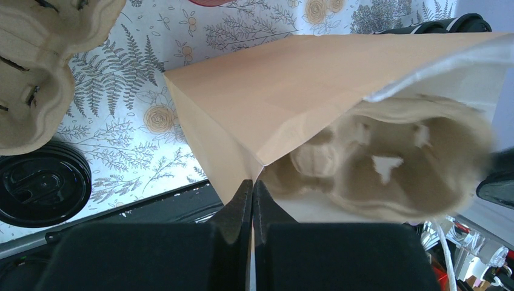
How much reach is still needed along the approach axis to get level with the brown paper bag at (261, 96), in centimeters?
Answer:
7.0 cm
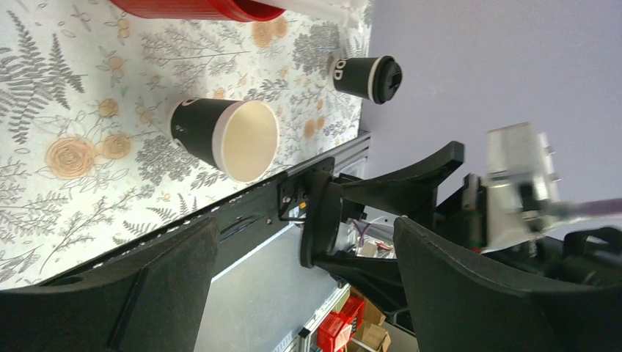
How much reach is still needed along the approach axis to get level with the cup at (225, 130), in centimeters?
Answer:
14.5 cm
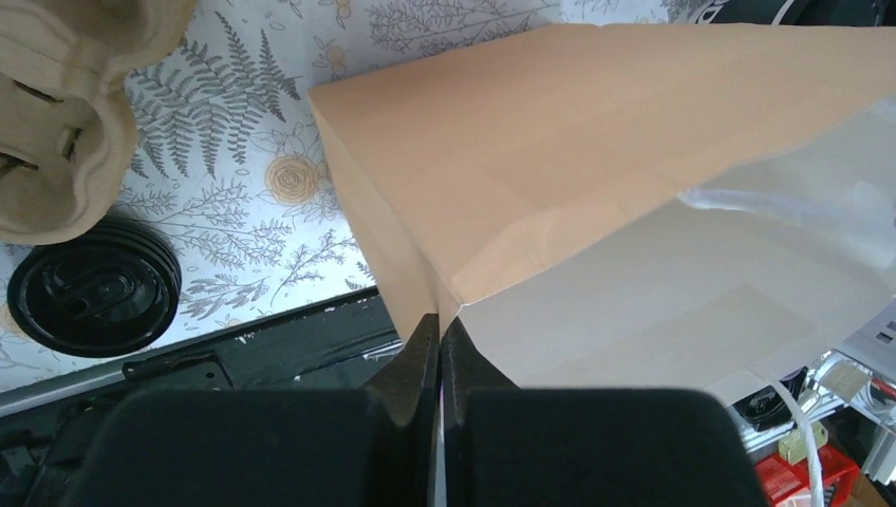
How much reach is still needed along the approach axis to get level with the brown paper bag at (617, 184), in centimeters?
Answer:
3.0 cm
